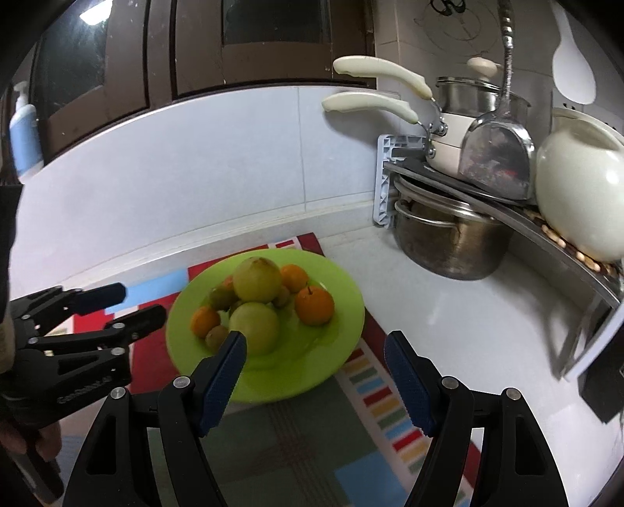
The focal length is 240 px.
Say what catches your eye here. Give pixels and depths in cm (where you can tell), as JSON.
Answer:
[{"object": "steel stockpot", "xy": [449, 242], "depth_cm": 27.2}, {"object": "corner rack", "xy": [564, 254]}, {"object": "white ceramic pot", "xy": [577, 183]}, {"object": "plate", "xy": [343, 332], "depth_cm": 22.4}, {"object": "metal scoop", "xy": [495, 152], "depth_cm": 18.1}]

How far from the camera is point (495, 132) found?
171 mm

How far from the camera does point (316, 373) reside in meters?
0.188

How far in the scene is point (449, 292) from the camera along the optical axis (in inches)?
11.15

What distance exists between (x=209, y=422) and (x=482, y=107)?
36.9 cm

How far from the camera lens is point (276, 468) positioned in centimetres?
13.5

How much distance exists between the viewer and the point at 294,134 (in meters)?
0.303

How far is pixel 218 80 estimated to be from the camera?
10.18 inches

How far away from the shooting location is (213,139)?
10.27 inches

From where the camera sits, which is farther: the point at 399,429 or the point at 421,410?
the point at 399,429

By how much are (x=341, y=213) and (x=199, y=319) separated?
0.897 feet

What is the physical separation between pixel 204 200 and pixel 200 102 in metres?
0.139

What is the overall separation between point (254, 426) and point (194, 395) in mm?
130

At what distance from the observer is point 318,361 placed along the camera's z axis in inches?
7.90

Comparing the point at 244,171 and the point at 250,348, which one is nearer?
the point at 250,348

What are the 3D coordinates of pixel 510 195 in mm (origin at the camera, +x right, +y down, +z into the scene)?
(210, -79, 188)

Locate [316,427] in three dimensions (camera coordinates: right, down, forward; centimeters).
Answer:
(0.0, 12.8, 16.4)

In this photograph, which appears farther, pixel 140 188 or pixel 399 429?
pixel 140 188
